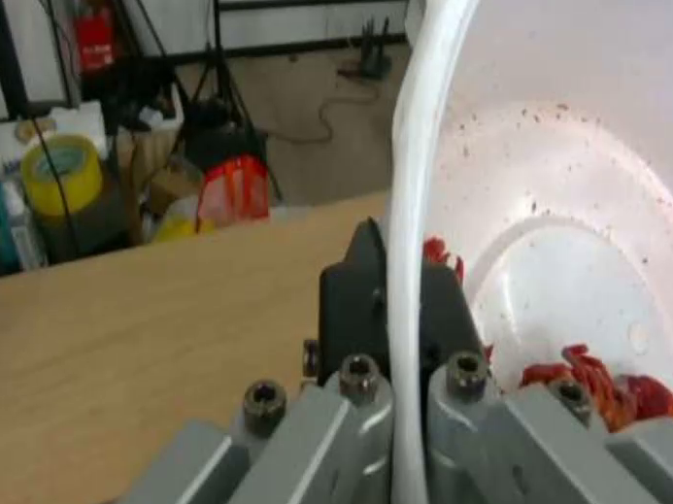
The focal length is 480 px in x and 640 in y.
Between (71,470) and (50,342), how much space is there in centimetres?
13.3

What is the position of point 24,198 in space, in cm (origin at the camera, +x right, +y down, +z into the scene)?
(-56.2, -7.2, 84.6)

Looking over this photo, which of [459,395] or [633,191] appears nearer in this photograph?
[459,395]

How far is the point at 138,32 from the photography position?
2.61 metres

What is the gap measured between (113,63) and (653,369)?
8.546ft

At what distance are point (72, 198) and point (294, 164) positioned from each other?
1414 mm

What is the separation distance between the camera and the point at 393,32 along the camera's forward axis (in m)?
3.17

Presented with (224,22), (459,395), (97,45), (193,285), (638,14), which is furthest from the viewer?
(224,22)

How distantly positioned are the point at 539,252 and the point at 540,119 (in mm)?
44

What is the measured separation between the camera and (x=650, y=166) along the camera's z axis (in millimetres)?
216

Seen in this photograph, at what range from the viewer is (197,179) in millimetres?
1749

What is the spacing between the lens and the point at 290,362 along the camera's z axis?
52.3 cm

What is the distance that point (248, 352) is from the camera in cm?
53.0

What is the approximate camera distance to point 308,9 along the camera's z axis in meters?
2.92

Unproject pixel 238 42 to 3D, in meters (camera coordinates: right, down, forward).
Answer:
(-0.589, -0.947, 2.848)

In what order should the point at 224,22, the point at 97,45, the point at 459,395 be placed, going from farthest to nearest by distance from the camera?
the point at 224,22, the point at 97,45, the point at 459,395

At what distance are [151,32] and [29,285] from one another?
7.524 feet

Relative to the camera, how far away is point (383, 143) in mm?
2390

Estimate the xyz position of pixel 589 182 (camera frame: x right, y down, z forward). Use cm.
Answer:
(11.4, -2.4, 21.2)

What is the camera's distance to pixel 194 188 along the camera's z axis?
5.579ft

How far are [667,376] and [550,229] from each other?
70 millimetres

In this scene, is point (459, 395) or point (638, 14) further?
point (638, 14)

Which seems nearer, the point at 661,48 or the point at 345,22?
the point at 661,48
